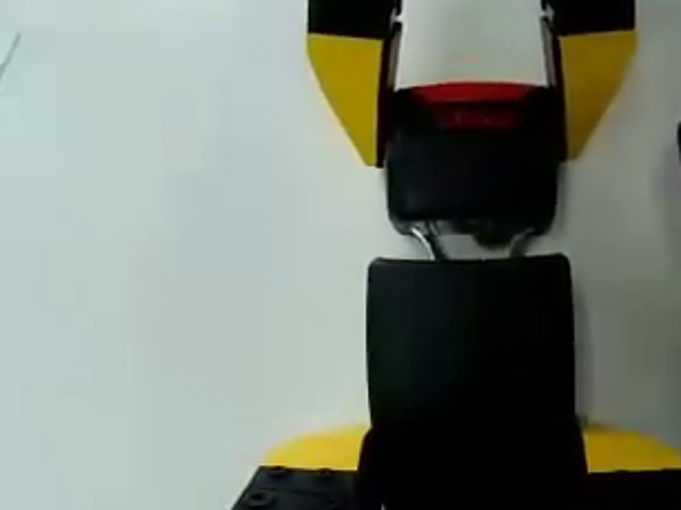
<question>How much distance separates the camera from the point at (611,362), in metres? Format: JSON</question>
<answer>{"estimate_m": 0.118}</answer>
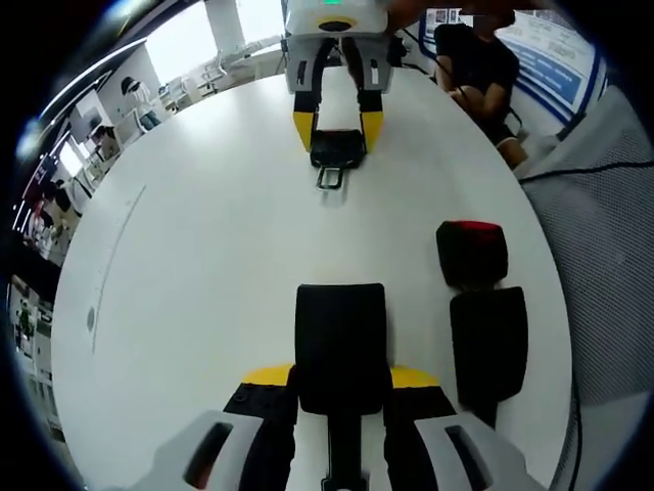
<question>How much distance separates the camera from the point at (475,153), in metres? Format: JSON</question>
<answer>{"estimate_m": 0.203}</answer>
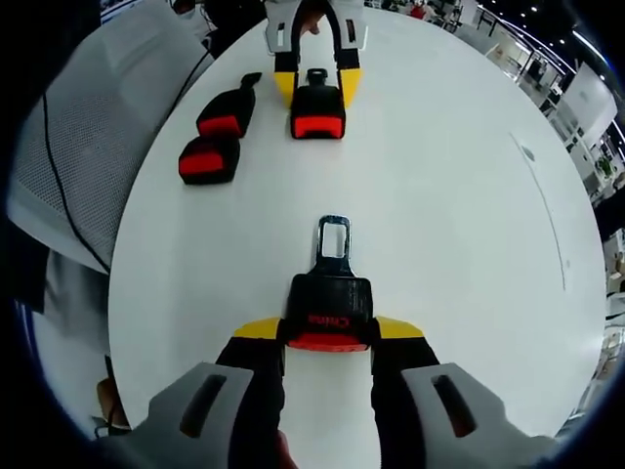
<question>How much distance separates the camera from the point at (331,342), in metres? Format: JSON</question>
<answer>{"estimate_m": 0.107}</answer>
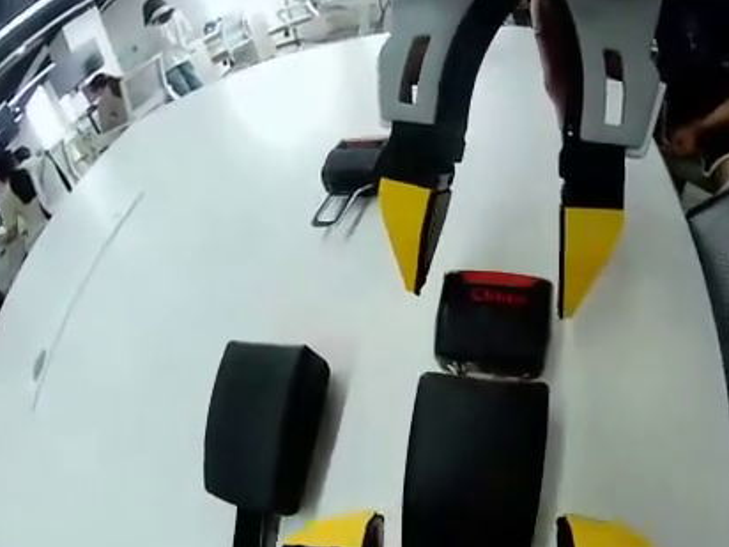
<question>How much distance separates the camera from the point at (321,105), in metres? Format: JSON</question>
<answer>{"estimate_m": 0.398}</answer>
